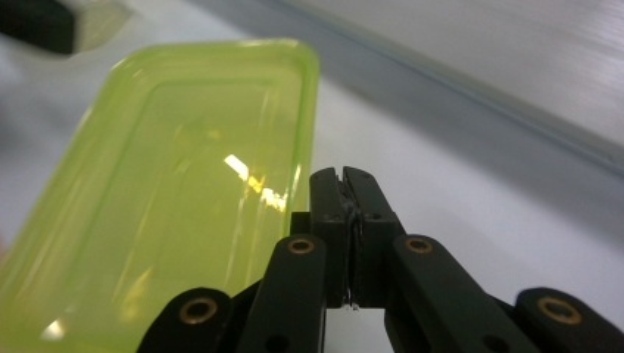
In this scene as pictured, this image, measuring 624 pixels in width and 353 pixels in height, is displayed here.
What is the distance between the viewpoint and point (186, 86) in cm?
22.8

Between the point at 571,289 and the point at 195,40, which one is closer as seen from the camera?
the point at 571,289

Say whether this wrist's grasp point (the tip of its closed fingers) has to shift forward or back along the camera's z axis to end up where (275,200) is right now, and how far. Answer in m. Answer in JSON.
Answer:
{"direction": "forward", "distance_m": 0.062}

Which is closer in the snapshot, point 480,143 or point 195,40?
point 480,143

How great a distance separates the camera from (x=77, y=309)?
0.16 meters

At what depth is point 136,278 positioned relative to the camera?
0.16 m

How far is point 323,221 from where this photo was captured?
7.8 cm

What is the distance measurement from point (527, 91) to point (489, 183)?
0.184 ft

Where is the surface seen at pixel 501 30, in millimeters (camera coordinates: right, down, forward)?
(120, -93, 201)

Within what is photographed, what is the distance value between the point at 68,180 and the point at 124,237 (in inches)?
2.37

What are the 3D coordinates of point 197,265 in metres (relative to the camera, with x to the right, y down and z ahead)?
(-0.057, 0.045, 0.161)

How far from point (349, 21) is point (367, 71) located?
3.8 cm

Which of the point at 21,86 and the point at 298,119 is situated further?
the point at 21,86

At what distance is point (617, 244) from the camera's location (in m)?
0.15

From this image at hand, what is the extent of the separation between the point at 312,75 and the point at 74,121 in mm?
169

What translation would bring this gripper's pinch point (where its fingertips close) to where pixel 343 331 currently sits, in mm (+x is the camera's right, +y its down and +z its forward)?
(5, 62, 27)

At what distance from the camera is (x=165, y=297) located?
151mm

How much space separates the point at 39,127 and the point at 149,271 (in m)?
0.15

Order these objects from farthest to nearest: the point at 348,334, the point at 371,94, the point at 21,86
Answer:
1. the point at 21,86
2. the point at 371,94
3. the point at 348,334

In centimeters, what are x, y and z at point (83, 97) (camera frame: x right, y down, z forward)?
(-16.7, -5.7, 23.3)

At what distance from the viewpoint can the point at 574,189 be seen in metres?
0.16

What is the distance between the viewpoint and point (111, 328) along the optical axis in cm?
14.5

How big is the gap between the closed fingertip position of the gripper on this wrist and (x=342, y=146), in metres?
0.08

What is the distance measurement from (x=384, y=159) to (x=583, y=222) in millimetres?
99

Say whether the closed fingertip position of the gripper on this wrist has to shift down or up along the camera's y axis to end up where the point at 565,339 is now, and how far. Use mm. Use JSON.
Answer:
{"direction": "down", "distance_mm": 18}

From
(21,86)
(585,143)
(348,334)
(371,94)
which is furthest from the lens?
(21,86)

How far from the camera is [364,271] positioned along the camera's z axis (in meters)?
0.08
